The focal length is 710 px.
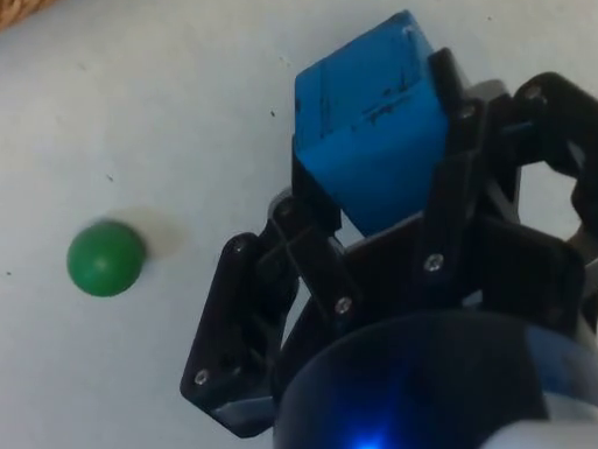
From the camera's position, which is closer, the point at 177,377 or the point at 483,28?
the point at 483,28

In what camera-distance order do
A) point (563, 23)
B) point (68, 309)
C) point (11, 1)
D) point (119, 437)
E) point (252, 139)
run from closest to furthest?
point (11, 1), point (563, 23), point (252, 139), point (68, 309), point (119, 437)

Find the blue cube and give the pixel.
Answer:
[372, 137]

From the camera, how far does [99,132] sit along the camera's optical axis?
1.274ft

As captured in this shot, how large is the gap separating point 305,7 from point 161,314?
0.237 metres

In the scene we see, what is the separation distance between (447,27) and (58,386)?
0.384 m

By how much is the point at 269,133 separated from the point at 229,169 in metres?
0.035

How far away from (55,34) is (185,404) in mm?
298

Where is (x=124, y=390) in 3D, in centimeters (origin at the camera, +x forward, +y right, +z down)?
(53.3, -13.1, 12.4)

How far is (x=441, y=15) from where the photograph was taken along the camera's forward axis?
1.095 feet

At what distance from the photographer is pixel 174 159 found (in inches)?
15.60

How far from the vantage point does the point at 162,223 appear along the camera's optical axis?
427mm

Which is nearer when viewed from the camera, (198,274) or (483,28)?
(483,28)

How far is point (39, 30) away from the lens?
0.353m

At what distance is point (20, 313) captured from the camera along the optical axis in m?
0.486

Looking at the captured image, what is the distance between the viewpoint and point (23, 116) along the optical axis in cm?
38.5

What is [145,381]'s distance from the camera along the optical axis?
0.525 meters

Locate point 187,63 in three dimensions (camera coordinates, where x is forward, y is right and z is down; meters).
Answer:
(0.358, -0.057, -0.081)
